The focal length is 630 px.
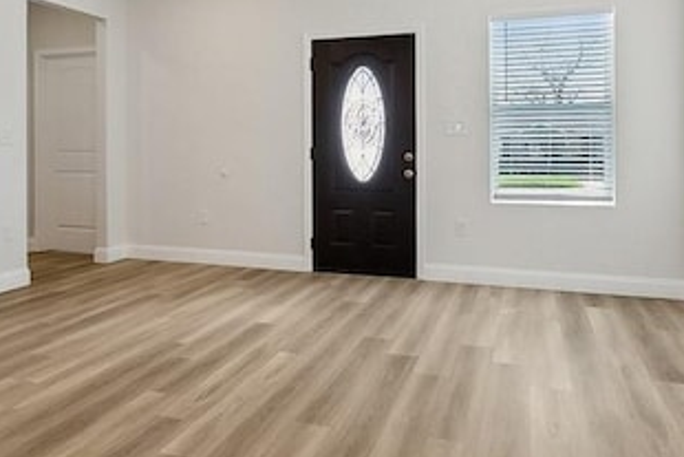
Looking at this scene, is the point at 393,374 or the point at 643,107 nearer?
the point at 393,374

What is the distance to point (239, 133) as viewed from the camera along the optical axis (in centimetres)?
613

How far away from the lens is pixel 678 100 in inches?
202

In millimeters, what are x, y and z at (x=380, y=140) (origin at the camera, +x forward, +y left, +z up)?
(5744, -326, 818)

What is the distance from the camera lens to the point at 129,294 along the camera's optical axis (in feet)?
16.2

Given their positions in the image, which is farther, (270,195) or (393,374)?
(270,195)

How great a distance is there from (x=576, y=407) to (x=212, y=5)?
4869mm

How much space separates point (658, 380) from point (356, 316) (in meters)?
1.82

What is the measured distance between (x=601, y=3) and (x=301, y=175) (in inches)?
115

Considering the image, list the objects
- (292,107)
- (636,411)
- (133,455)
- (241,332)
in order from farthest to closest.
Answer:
(292,107) > (241,332) > (636,411) > (133,455)

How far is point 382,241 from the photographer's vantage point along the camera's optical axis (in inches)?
229

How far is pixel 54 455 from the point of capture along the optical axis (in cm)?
234

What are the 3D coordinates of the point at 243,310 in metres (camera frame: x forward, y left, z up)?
(4.55, 0.72, -0.57)

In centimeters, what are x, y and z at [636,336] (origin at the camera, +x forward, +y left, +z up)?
(417, -178, -64)

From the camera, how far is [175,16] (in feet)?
20.3

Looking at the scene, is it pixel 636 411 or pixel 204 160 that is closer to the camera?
pixel 636 411

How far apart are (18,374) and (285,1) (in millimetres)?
4134

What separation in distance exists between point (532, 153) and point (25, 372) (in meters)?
4.21

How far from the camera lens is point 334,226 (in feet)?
19.5

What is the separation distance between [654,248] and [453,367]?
2.65 meters

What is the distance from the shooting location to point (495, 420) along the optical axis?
283 centimetres

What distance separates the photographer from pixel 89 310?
4428mm

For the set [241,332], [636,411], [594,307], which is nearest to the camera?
[636,411]
